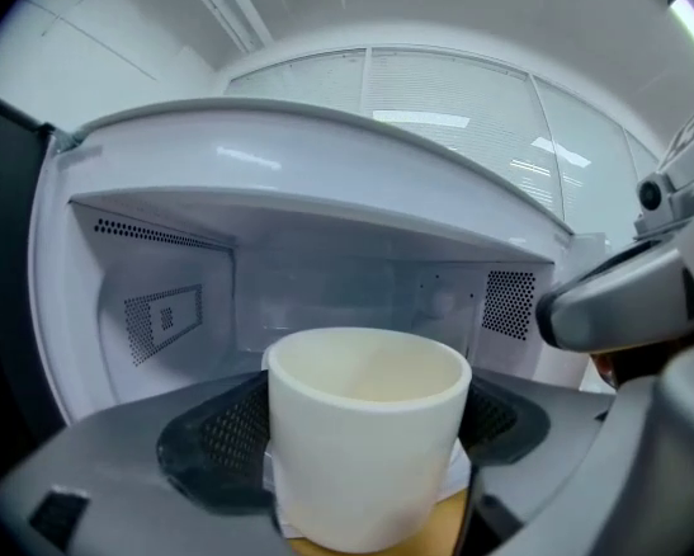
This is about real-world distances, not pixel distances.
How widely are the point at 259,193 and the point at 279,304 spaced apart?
292 mm

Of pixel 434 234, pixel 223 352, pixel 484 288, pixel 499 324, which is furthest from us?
pixel 223 352

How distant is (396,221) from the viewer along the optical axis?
6.9cm

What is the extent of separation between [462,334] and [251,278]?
31.7cm

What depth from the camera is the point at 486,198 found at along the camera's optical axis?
0.241 feet

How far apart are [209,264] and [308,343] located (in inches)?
9.10

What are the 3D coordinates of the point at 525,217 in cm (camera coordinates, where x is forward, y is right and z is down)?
(8.3, 10.5, -3.6)

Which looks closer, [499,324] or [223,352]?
[499,324]

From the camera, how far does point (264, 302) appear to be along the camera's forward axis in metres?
0.32

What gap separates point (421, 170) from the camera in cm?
6.4

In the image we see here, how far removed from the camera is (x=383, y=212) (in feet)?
0.21

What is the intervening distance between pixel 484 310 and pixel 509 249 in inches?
3.96

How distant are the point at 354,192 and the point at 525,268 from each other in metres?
0.16

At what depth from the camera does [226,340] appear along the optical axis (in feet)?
0.92

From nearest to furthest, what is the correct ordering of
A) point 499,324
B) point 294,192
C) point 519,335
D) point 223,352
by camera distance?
point 294,192 → point 519,335 → point 499,324 → point 223,352

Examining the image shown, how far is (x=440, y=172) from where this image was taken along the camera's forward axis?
66 millimetres

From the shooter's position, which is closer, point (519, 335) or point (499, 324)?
point (519, 335)

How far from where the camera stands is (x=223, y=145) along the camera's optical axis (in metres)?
0.05

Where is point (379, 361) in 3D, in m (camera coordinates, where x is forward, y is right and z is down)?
(0.095, 0.017, 0.044)

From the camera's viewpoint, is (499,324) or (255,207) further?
(499,324)

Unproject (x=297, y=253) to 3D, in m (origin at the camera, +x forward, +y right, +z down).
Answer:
(0.316, -0.083, -0.041)

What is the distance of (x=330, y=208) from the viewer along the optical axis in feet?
0.21

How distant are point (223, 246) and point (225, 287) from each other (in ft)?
0.22
